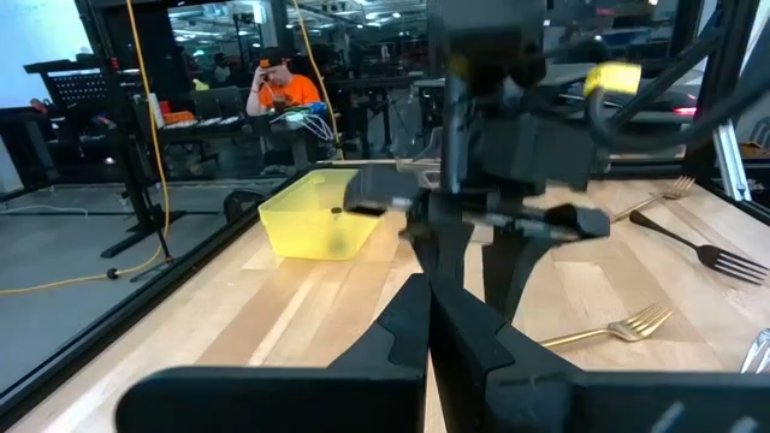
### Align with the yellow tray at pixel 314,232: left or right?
I'd say left.

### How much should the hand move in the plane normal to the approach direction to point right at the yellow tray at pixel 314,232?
Go 10.2 cm left and 12.2 cm down.

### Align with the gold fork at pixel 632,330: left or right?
I'd say right.

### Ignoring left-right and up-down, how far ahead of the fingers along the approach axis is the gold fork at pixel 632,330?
Estimated 18.5 cm.

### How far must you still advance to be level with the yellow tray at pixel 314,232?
34.9 cm along the approach axis.

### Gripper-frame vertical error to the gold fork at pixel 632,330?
It's 14.7 cm down in the gripper's frame.

